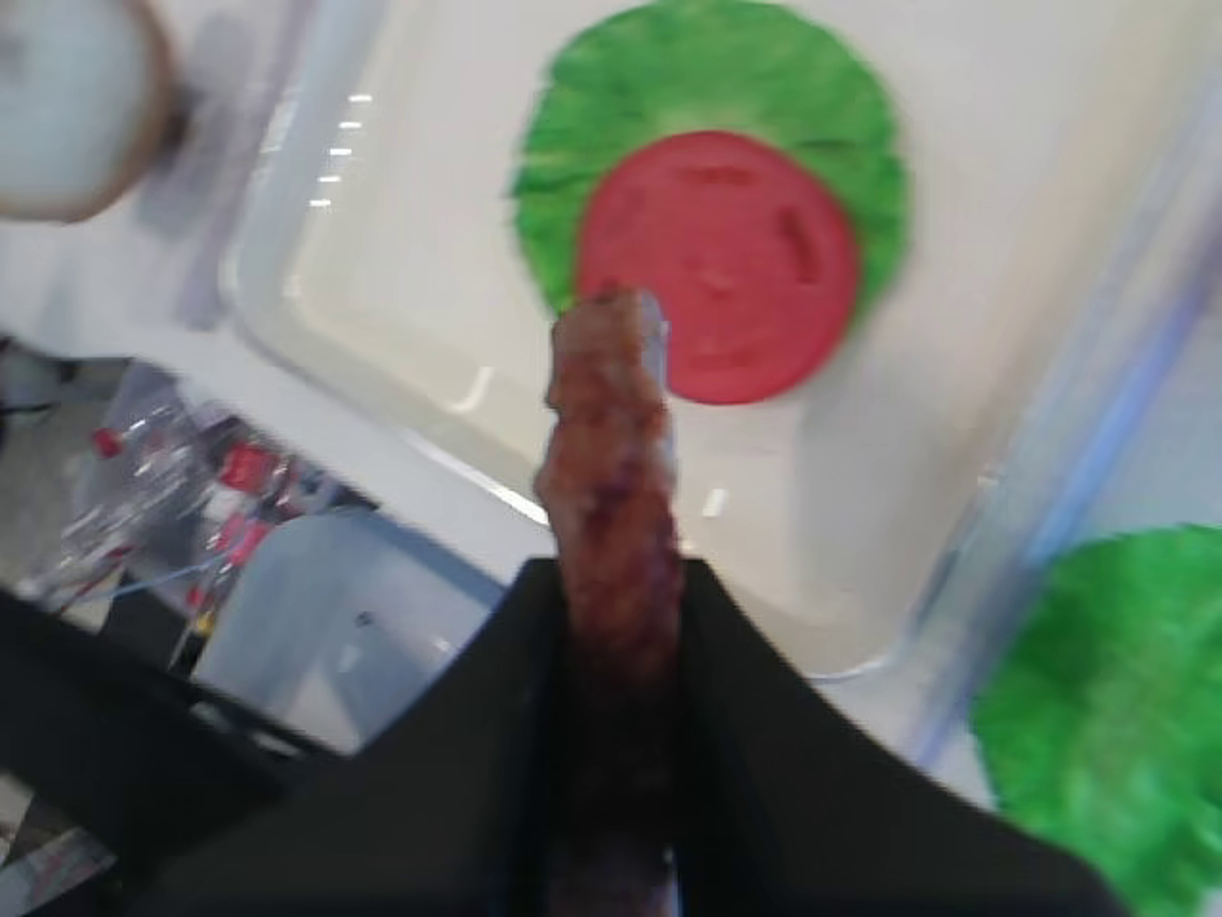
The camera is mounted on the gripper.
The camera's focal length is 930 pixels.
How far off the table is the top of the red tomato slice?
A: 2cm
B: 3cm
B

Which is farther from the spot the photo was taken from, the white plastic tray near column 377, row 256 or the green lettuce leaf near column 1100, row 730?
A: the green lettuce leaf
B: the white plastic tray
B

